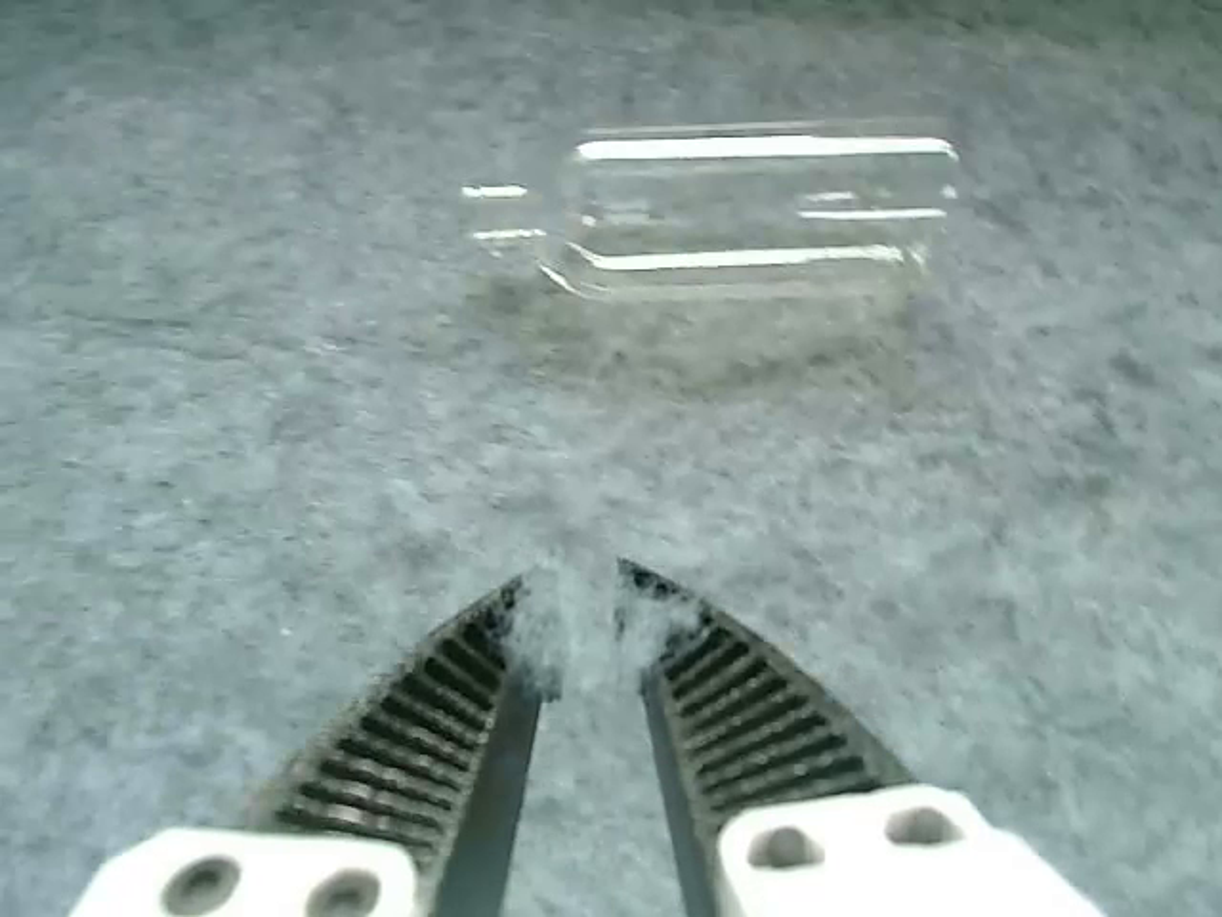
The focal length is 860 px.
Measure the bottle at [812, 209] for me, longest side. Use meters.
0.13 meters
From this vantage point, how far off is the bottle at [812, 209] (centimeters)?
24 centimeters
